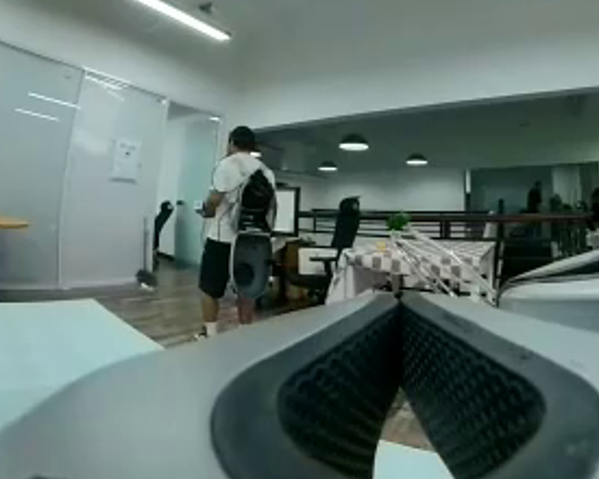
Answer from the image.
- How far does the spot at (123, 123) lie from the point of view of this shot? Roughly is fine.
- 363 cm.
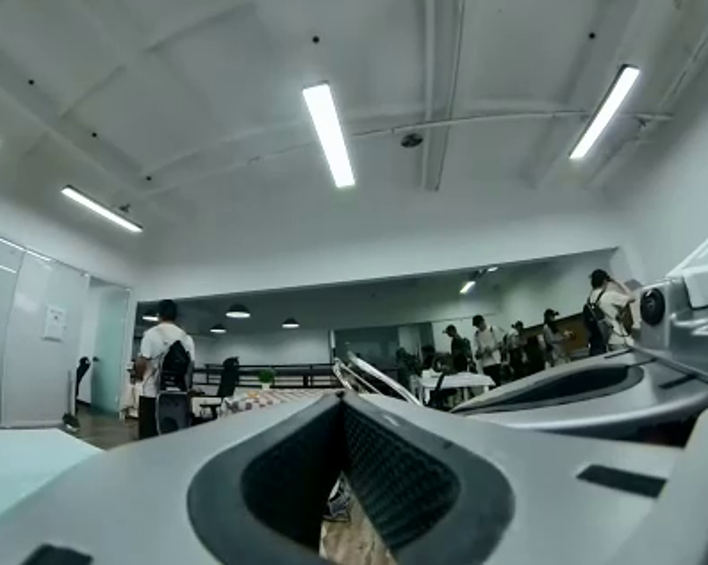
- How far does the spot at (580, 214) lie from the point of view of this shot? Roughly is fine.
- 319 cm.
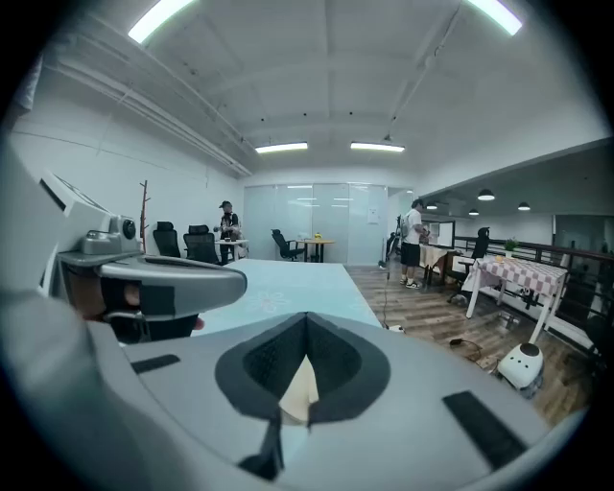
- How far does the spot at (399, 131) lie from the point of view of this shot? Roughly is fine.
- 256 cm.
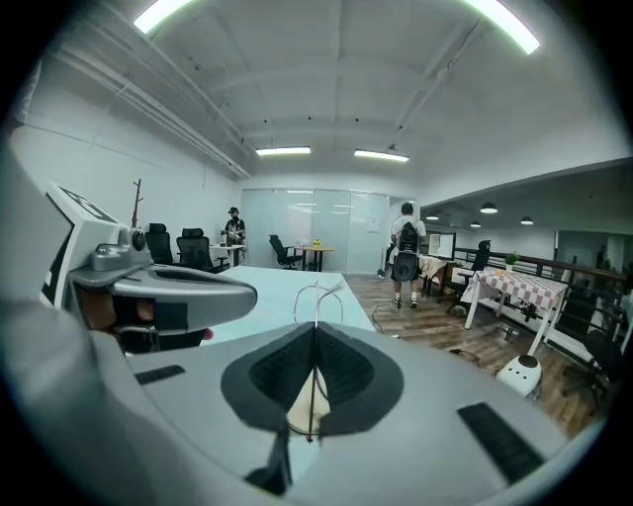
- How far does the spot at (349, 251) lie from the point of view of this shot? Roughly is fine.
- 394 cm.
